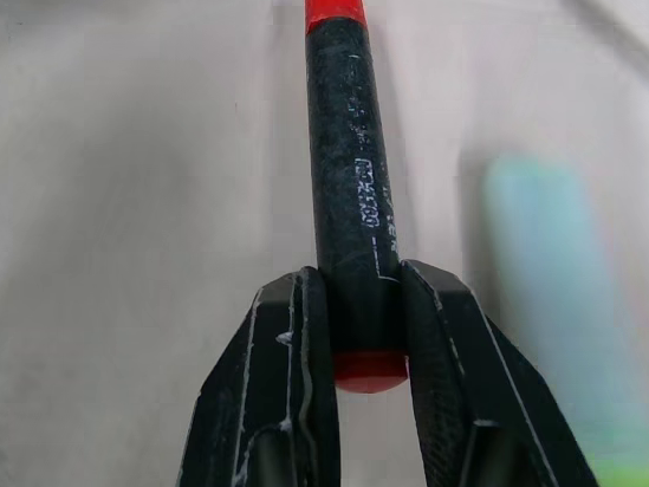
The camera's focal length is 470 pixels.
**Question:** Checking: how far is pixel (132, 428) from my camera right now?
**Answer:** 0.101 m.

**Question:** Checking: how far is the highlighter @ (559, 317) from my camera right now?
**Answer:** 0.113 m.

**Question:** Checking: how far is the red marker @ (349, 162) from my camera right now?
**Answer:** 0.100 m.

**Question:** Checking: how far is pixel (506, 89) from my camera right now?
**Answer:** 0.150 m.

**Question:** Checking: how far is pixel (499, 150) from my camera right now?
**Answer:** 0.138 m.

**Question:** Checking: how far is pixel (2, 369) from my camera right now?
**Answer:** 0.106 m.

